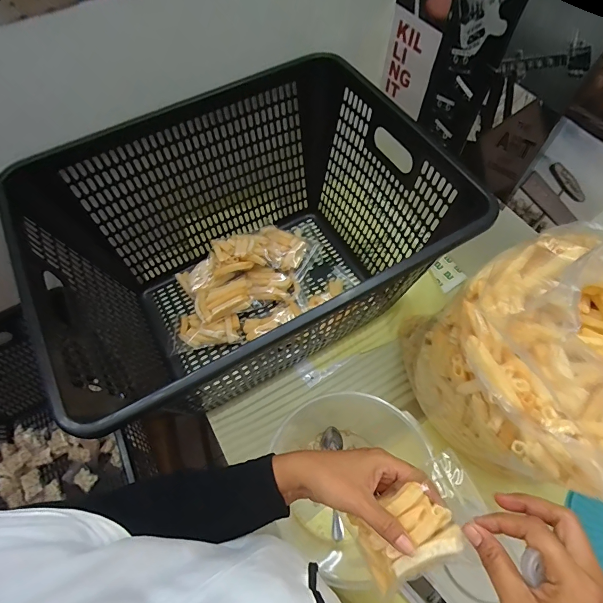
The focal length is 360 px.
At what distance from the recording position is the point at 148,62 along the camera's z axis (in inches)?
31.19

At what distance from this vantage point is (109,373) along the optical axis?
645mm

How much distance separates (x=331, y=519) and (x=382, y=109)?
660 mm

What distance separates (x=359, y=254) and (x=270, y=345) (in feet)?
1.484

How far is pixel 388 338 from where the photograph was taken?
2.350 ft

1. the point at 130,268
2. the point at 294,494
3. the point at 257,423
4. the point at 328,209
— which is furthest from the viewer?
the point at 328,209

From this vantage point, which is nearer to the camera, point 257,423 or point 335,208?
point 257,423

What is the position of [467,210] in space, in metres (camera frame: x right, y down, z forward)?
(0.226, -0.124, 0.499)

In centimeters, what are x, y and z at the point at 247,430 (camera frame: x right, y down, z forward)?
(-9.9, 23.7, 64.6)

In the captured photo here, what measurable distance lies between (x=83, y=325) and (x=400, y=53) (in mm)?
735

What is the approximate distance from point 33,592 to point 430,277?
0.726 metres

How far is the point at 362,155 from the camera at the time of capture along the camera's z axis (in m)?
0.661

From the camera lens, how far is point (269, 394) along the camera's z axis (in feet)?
2.202

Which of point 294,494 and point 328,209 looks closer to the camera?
point 294,494

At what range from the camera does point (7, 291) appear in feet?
2.206

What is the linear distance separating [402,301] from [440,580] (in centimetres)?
46.9

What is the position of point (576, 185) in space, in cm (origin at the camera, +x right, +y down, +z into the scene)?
(37.8, -15.9, 50.8)

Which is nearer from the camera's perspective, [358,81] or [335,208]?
[358,81]

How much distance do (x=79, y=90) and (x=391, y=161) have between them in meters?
0.544

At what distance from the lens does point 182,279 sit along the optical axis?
774 mm

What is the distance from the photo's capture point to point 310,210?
33.61 inches

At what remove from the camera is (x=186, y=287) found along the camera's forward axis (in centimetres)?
76.5

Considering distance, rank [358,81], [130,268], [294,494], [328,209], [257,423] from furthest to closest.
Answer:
[328,209] → [130,268] → [257,423] → [358,81] → [294,494]
